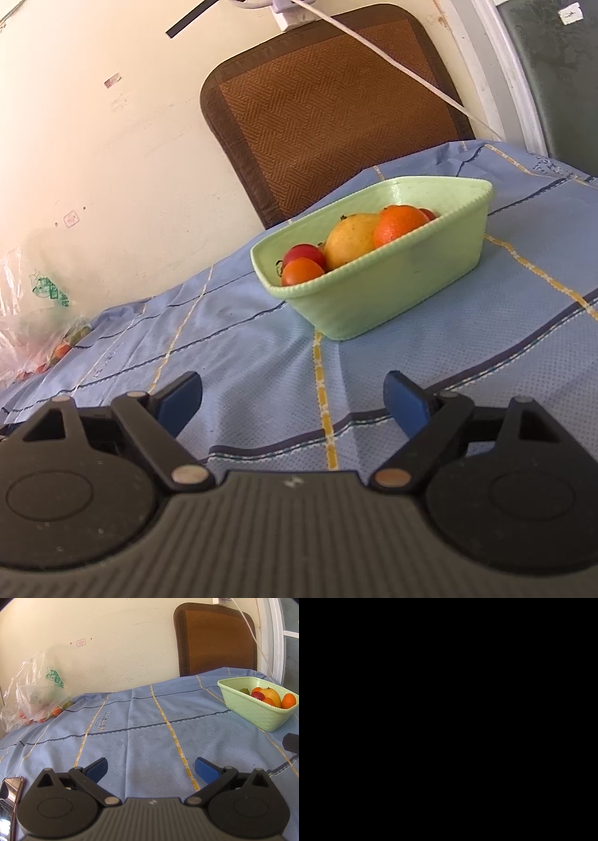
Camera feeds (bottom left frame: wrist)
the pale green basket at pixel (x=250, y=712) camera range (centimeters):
20.2
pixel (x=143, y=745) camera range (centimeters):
20.6
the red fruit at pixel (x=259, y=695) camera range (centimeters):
18.8
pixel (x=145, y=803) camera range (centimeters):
5.7
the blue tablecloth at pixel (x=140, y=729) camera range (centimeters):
24.4
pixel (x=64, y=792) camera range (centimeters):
5.7
